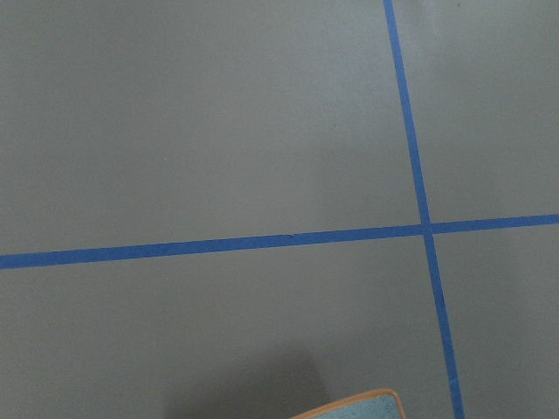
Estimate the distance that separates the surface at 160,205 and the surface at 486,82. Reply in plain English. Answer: 364 millimeters
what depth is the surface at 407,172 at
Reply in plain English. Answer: About 392 millimeters.
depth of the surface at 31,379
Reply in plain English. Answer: It's 283 millimeters away.
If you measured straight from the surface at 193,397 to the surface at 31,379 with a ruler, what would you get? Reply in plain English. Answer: Looks like 114 millimeters.
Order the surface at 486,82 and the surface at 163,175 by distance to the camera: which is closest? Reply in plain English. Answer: The surface at 163,175 is closest.
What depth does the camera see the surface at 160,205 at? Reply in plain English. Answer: It's about 327 millimeters away.
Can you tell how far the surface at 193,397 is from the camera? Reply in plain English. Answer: Roughly 307 millimeters.
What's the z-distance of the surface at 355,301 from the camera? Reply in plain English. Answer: Roughly 354 millimeters from the viewpoint.
